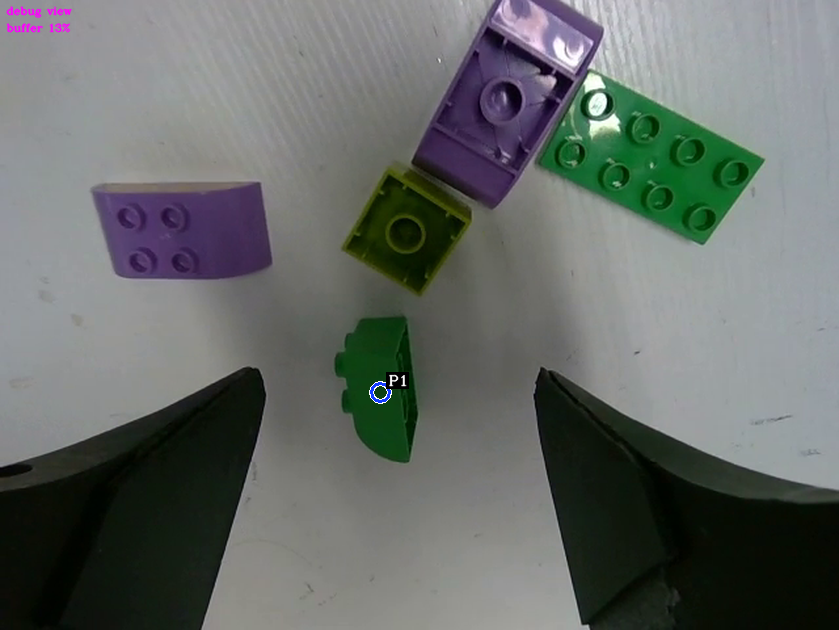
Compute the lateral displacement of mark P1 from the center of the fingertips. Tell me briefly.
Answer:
8 millimeters left, more or less.
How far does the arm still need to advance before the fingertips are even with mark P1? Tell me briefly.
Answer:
16 millimeters.
